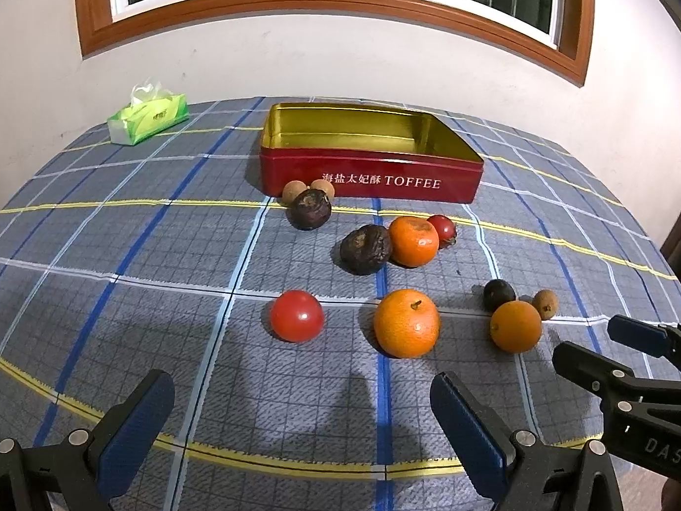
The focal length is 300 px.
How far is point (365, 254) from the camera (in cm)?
20.4
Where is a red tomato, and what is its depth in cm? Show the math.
Location: (295, 313)
Edge pixels: (270, 316), (323, 316)
Size in the image = 323 - 270 = 53 px
Real size ~ 3.0 cm
Depth = focal length * real size / size in the image = 300 * 3.0 / 53 = 17.0 cm
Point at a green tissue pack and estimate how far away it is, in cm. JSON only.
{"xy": [153, 111], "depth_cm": 41.7}
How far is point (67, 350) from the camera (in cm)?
17.1
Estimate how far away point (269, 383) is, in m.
0.166
